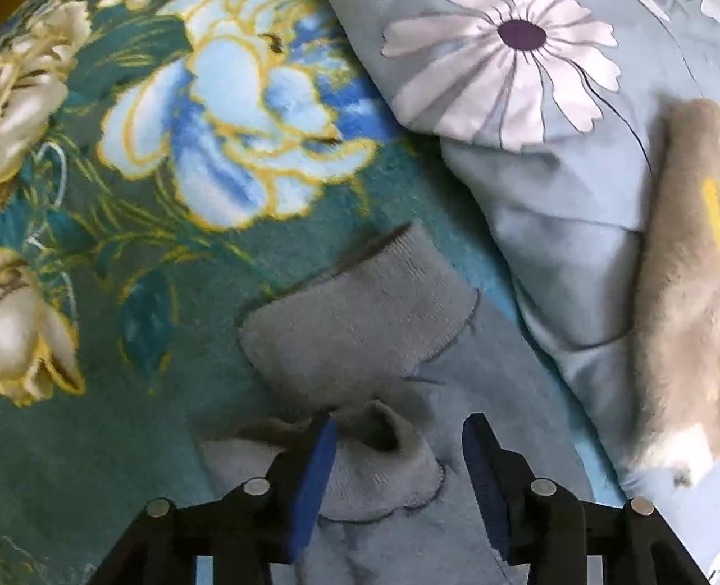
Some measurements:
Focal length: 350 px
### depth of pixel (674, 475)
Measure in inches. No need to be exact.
7 in or so.

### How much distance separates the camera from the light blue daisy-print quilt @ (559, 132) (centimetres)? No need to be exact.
I'd estimate 14 cm.

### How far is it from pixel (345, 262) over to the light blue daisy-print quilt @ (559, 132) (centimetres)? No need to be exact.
Estimated: 13 cm.

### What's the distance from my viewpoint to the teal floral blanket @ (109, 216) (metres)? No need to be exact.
Roughly 0.15 m.

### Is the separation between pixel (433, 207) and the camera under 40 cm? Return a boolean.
true

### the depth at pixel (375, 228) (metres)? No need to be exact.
Its depth is about 0.18 m.

